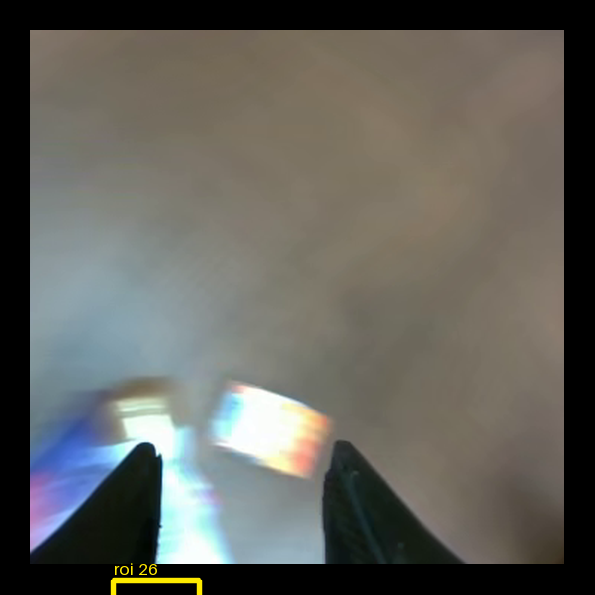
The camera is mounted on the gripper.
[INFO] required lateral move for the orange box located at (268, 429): Right
